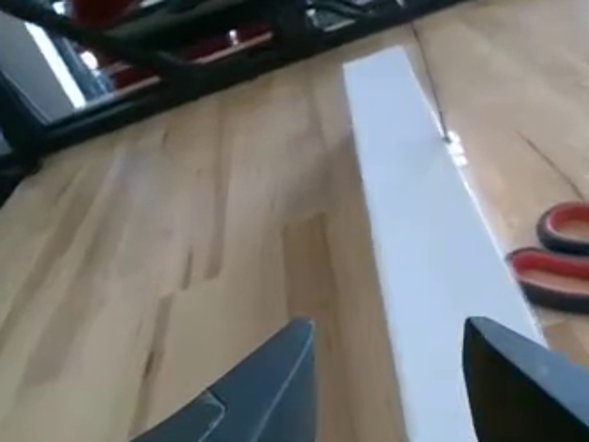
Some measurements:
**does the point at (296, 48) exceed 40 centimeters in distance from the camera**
yes

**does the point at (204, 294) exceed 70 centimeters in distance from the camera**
no

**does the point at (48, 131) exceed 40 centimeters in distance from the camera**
yes

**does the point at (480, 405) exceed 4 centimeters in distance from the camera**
yes

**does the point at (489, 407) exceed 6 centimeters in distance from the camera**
yes

